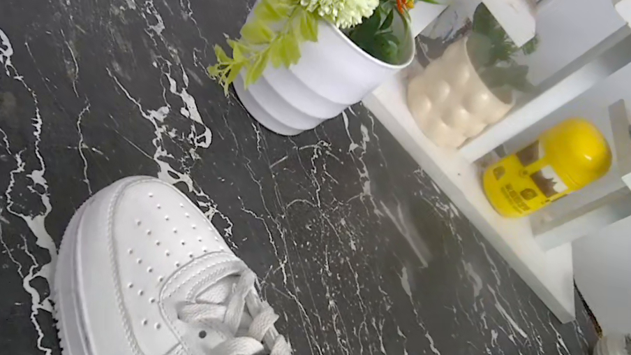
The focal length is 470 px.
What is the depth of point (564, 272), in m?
0.64
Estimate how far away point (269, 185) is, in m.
0.39
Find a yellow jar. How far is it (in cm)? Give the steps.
Location: (561, 162)
Edge pixels: (532, 142), (561, 197)
Size in pixels = sqrt((561 - 532)^2 + (197 - 142)^2) = 62 px
Actual size ≈ 6.7 cm
Distance from the camera = focal length * actual size / size in pixels = 470 * 6.7 / 62 = 50.8 cm
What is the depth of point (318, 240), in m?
0.40
